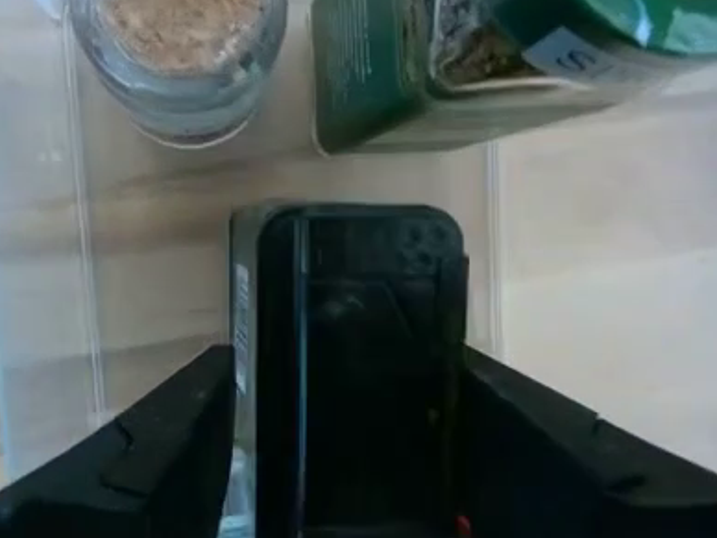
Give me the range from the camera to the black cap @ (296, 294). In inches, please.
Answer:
3in.
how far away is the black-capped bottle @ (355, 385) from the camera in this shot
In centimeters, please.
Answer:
9cm.
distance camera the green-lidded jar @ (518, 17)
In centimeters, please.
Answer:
7cm.
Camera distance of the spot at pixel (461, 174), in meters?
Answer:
0.18m.
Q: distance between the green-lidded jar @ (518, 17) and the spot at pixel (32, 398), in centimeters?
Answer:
15cm.
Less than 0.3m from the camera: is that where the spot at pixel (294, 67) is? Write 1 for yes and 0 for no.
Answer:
1
